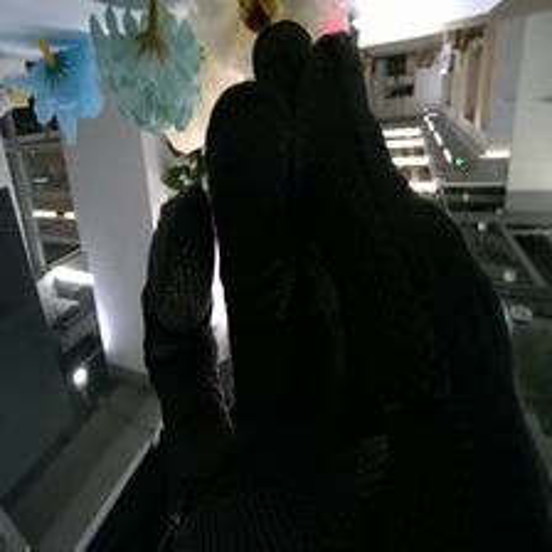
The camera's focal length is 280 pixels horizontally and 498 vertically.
Say whether the spot at pixel <178, 87> sits closer to the lens than the spot at pixel <52, 35> does.
Yes
What's the camera's distance to the spot at pixel <166, 99>? (Unit: centimeters) A rough figure will do.
Approx. 11 centimeters
Depth of the spot at pixel <136, 55> from the viewer? (Unit: centimeters) A rough figure will do.
Approx. 11 centimeters
